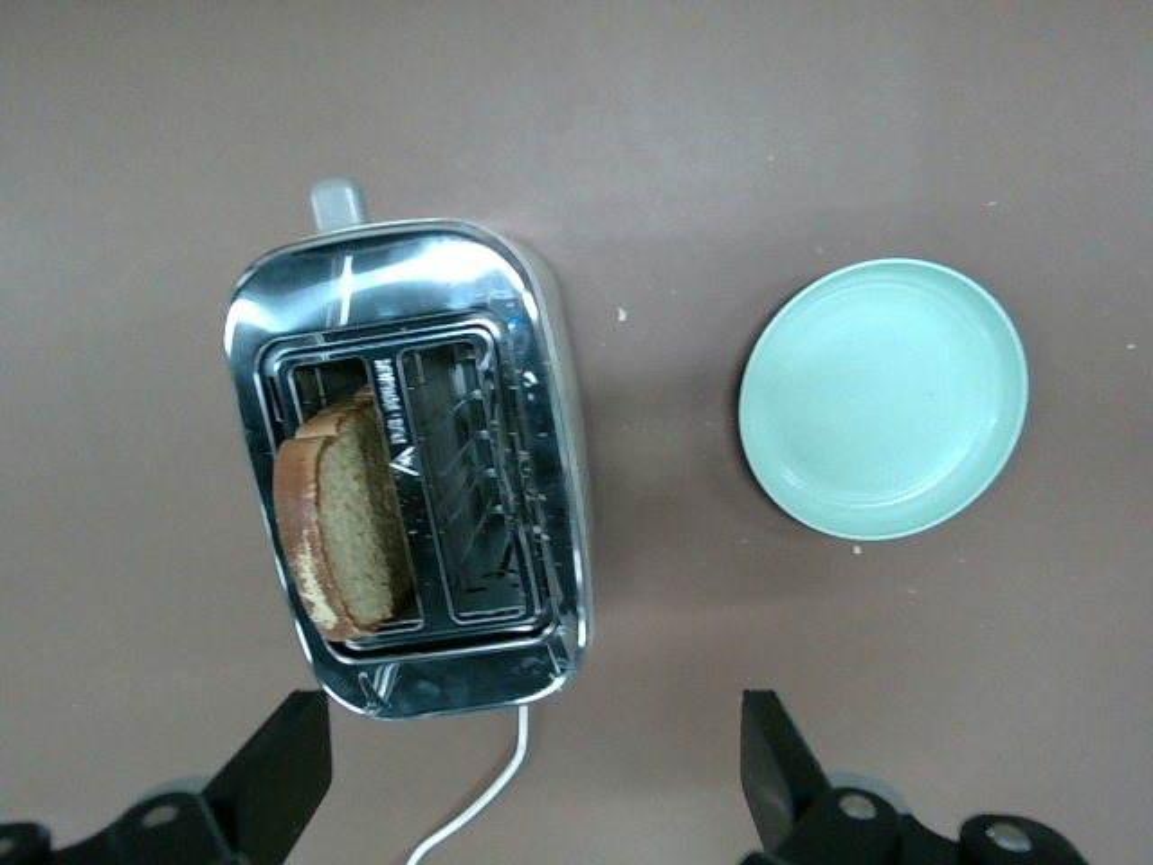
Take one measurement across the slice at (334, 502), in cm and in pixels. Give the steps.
Physical span ≈ 10.4 cm
Edges: (312, 418), (369, 632)
Apparent span = √((369 − 312)² + (632 − 418)²) = 221 px
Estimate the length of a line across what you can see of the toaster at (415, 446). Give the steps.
Physical span ≈ 24.5 cm
Edges: (372, 223), (467, 711)
Apparent span = √((467 − 372)² + (711 − 223)²) = 497 px
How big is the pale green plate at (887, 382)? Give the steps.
Physical span ≈ 19.8 cm
Edges: (779, 503), (988, 294)
Apparent span = √((988 − 779)² + (503 − 294)²) = 296 px
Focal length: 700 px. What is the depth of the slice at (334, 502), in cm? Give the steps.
Depth = focal length × physical span ÷ apparent span = 700 × 10.4 ÷ 221 = 32.9 cm
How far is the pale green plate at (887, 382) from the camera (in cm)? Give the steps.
Depth = focal length × physical span ÷ apparent span = 700 × 19.8 ÷ 296 = 46.8 cm
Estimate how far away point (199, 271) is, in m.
0.49
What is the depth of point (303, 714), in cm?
13.7
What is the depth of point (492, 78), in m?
0.46
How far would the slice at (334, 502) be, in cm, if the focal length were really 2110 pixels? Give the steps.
Depth = focal length × physical span ÷ apparent span = 2110 × 10.4 ÷ 221 = 99.3 cm
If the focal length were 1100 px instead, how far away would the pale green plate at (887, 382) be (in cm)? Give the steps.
Depth = focal length × physical span ÷ apparent span = 1100 × 19.8 ÷ 296 = 73.6 cm
